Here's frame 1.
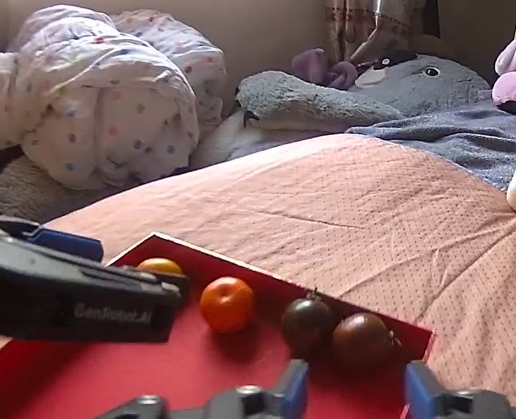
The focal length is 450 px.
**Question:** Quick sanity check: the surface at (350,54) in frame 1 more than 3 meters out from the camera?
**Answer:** Nope.

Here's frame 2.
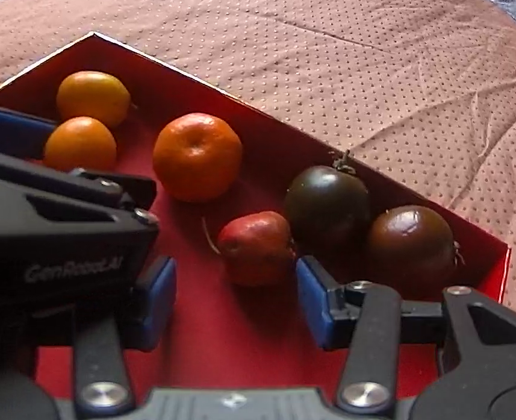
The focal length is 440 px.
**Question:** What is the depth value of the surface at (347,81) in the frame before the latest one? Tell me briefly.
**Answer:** Looks like 1.406 meters.

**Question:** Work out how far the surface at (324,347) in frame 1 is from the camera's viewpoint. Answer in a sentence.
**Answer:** That's 0.294 meters.

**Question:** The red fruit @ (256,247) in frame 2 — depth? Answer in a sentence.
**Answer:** I'd estimate 0.169 meters.

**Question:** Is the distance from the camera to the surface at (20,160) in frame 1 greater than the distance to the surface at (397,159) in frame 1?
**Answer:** Yep.

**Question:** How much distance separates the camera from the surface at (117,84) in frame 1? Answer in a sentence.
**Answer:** The depth is 0.838 meters.

